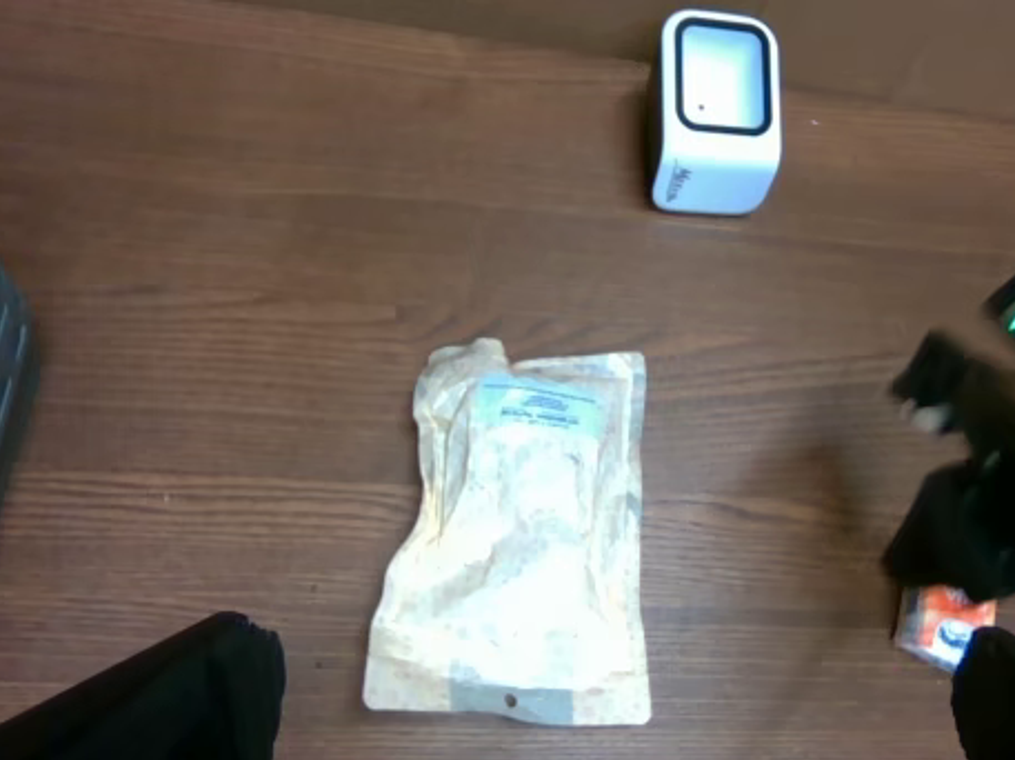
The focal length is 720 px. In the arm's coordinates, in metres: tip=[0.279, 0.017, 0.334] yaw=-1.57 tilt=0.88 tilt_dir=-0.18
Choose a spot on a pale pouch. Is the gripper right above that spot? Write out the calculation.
Pale pouch: pixel (507, 623)
Going straight down, the gripper lands at: (484, 693)
Offset right in the picture: about 0.010 m
Offset up in the picture: about 0.036 m
Picture right, in the arm's axes = (cos(yaw), sin(yaw)) = (cos(-1.57), sin(-1.57)) = (0.001, -1.000)
Picture up, in the arm's axes = (-sin(yaw), cos(yaw)) = (1.000, 0.001)
Move = offset right * picture right + offset up * picture up = 0.010 * (0.001, -1.000) + 0.036 * (1.000, 0.001) = (0.036, -0.010) m
New position = tip + move = (0.279, 0.017) + (0.036, -0.010) = (0.315, 0.007) m
Length of the move = sqrt(0.036^2 + (-0.010)^2) = 0.037 m
Lined up (within 0.02 m)? 0.037 >= 0.02, so no
